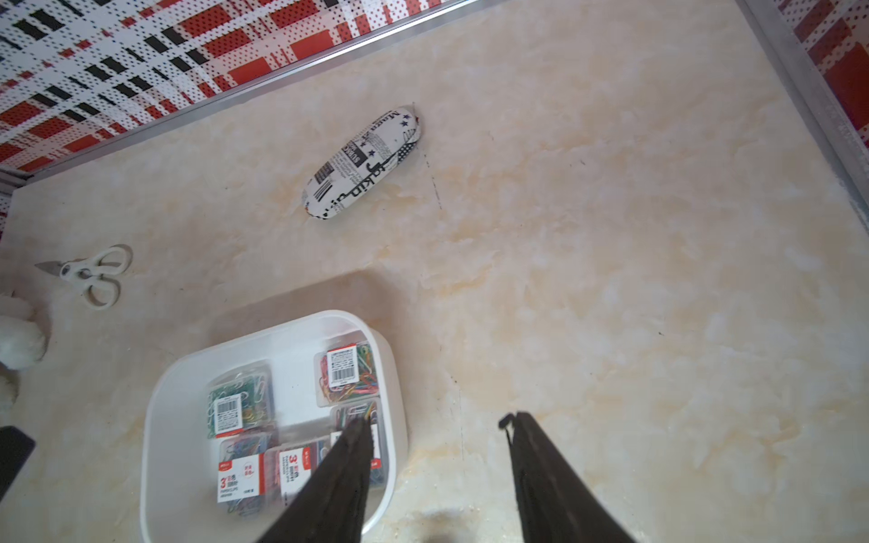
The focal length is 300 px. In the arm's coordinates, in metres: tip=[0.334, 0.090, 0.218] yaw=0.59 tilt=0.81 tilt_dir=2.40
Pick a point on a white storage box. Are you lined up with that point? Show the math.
White storage box: at (182, 513)
Going straight down, the gripper lands at: (492, 398)
Offset right in the image ≈ -0.304 m
Offset up in the image ≈ -0.104 m
Image right, in the arm's axes = (cos(yaw), sin(yaw)) = (cos(0.59), sin(0.59)) = (0.831, 0.556)
Image up, in the arm's axes = (-sin(yaw), cos(yaw)) = (-0.556, 0.831)
Move = offset right * image right + offset up * image up = -0.304 * (0.831, 0.556) + (-0.104) * (-0.556, 0.831) = (-0.195, -0.255) m
New position = tip + move = (0.334, 0.090) + (-0.195, -0.255) = (0.139, -0.165) m
Length of the move = sqrt((-0.195)^2 + (-0.255)^2) = 0.321 m
Lined up (within 0.02 m)? 0.321 >= 0.02, so no
